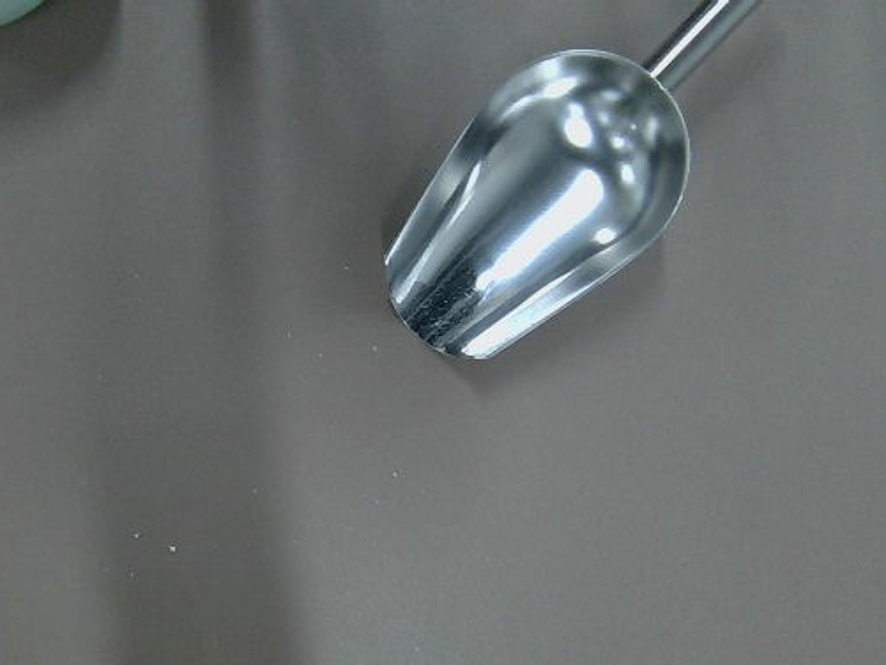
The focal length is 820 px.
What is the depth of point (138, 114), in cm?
41.2
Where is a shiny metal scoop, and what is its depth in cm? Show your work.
Pixel: (563, 177)
Endpoints: (496, 94), (661, 227)
Span in the image = sqrt((661 - 496)**2 + (227 - 94)**2) = 212 px
Real span ~ 9.5 cm
Distance = focal length * real span / span in the image = 820 * 9.5 / 212 = 36.7 cm
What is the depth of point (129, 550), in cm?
41.4
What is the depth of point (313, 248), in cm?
40.7
